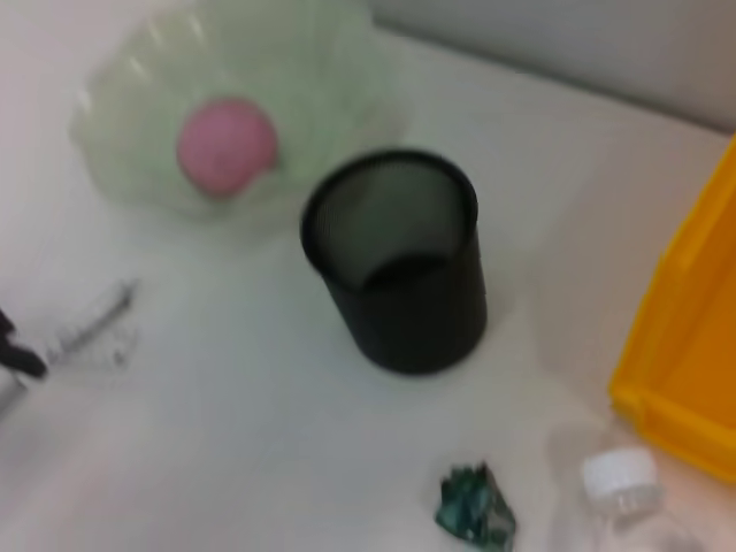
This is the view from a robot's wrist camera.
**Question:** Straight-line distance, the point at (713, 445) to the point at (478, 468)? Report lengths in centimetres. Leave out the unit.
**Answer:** 10.3

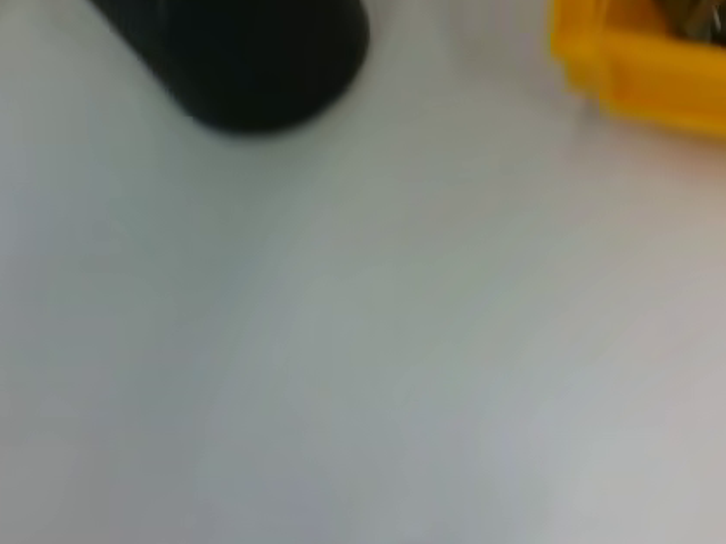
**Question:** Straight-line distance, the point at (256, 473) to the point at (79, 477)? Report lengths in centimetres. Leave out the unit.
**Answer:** 6.1

